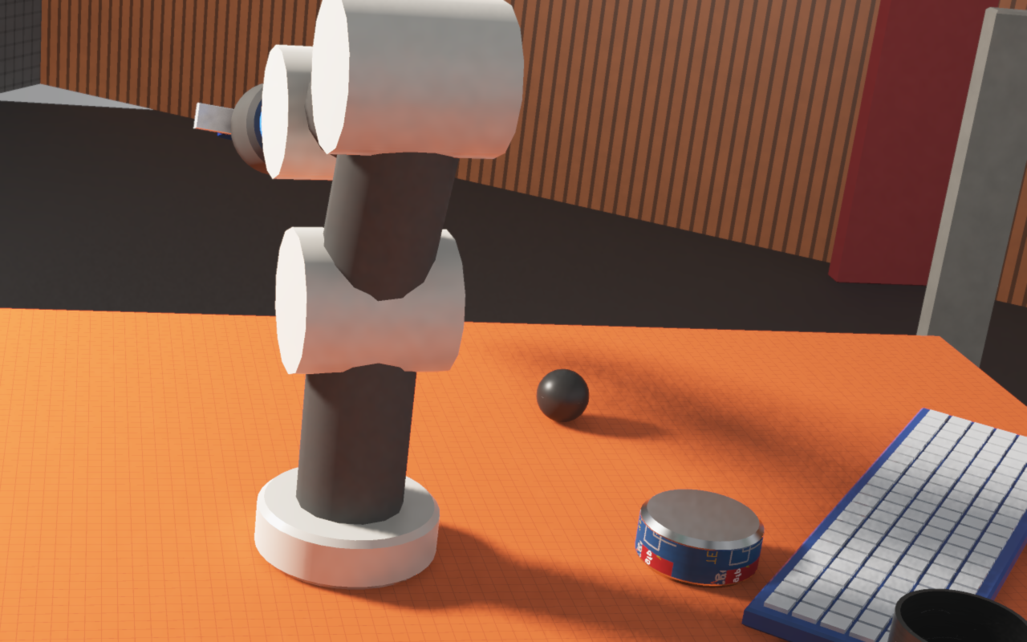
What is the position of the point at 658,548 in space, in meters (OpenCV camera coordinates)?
(0.097, 0.152, 1.113)

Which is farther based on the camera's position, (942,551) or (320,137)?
(942,551)

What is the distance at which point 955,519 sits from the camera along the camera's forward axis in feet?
4.00

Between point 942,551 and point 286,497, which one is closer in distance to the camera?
point 286,497

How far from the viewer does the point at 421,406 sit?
4.403ft

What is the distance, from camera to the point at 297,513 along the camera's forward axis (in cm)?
106.9

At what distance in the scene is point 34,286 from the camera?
372.8cm

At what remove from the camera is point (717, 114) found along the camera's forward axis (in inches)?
182.02

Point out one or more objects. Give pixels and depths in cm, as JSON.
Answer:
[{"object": "ball", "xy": [562, 395], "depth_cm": 132.0}]

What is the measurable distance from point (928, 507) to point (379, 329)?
467 millimetres

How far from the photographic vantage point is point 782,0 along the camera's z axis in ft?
14.66

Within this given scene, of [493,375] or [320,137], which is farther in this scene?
[493,375]

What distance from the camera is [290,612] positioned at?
3.349 feet

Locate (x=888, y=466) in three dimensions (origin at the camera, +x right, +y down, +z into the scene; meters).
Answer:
(0.291, 0.113, 1.295)

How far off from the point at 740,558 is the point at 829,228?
358.0 cm

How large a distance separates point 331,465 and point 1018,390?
3.06 metres

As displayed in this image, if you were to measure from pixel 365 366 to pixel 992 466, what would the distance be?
560mm

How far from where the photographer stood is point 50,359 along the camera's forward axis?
1.34 m
